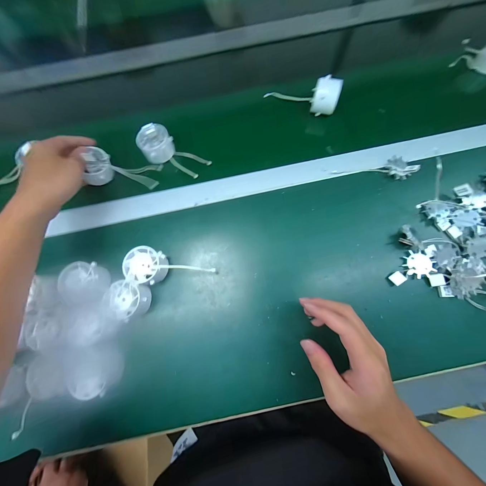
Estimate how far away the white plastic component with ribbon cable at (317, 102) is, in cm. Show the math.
Opposite edges: (265, 98), (334, 78)
Actual span ≈ 12.9 cm
Span in the image = √((334 − 265)² + (98 − 78)²) = 72 px
Focal length ≈ 220 px
Distance = focal length × actual span ÷ span in the image = 220 × 12.9 ÷ 72 = 39.4 cm
